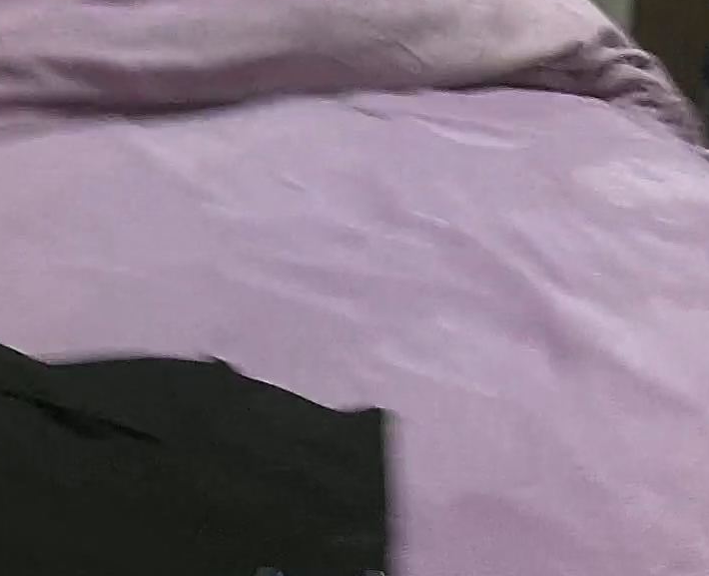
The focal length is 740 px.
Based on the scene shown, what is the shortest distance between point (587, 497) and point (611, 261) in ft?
0.625

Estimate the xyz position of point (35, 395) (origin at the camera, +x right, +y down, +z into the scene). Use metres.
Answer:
(-0.118, 0.037, 0.256)

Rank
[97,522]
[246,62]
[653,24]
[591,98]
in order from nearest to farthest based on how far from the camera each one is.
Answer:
[97,522] → [246,62] → [591,98] → [653,24]

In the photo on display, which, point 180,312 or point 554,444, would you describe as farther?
point 180,312

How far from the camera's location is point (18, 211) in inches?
18.27

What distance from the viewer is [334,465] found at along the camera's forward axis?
225 millimetres

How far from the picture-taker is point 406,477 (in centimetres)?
23.3

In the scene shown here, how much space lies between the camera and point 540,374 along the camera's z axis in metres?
0.288

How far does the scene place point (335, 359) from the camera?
29.4 centimetres

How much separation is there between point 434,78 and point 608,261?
432 mm

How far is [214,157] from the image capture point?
54.8cm

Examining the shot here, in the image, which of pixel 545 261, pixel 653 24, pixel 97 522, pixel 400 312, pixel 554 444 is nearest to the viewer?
pixel 97 522

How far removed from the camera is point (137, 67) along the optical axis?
68.5 cm

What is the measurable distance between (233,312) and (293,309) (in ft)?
0.087

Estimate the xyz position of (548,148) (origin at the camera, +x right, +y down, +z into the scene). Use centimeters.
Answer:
(15.2, -11.3, 56.9)

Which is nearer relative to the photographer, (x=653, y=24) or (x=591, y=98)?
(x=591, y=98)

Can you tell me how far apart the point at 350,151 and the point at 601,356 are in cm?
30.8

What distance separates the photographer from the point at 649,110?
822 millimetres

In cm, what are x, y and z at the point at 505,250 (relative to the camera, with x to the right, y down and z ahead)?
(7.9, -2.1, 38.4)

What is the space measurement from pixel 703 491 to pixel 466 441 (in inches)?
3.34

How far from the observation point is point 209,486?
216 mm

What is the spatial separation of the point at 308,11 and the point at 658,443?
0.593m

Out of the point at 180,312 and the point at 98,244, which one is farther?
the point at 98,244
